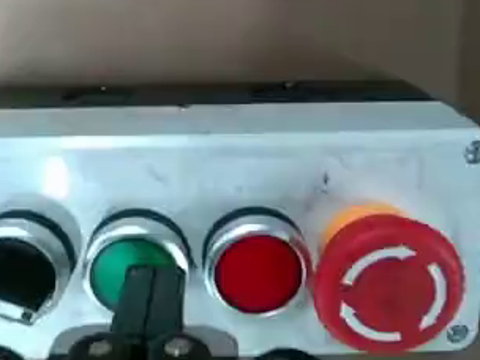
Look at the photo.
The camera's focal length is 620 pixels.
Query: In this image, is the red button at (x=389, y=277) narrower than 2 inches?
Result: yes
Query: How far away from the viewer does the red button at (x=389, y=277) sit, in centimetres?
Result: 15.4
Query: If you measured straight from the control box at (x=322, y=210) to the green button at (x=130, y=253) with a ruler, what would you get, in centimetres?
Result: 5.4
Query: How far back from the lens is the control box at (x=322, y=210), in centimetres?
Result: 17.1
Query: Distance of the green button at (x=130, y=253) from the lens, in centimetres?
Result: 16.4
